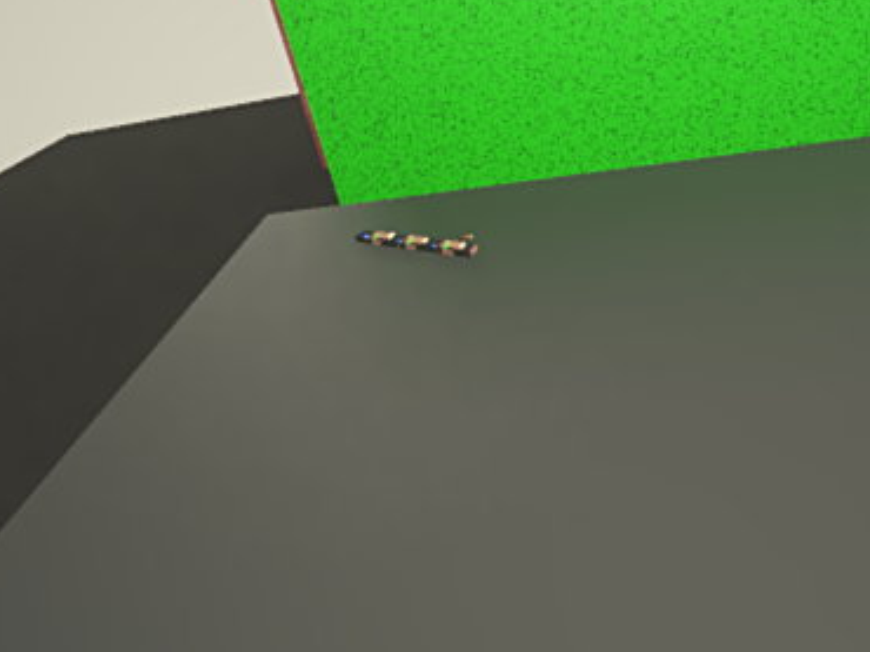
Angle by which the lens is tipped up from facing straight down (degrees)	57
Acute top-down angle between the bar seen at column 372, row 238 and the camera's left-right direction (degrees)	35
